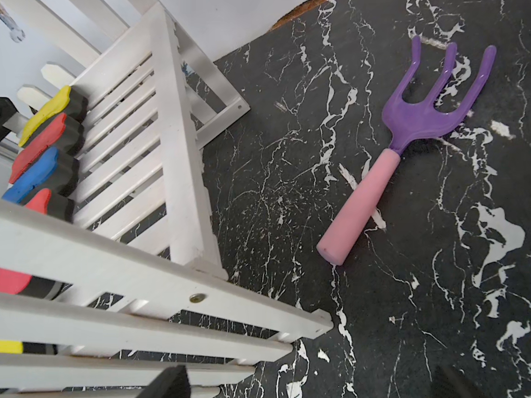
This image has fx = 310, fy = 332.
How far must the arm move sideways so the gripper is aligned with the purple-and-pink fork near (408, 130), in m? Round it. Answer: Right by 0.09 meters
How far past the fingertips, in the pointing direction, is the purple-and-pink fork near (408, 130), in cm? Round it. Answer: Approx. 22 centimeters
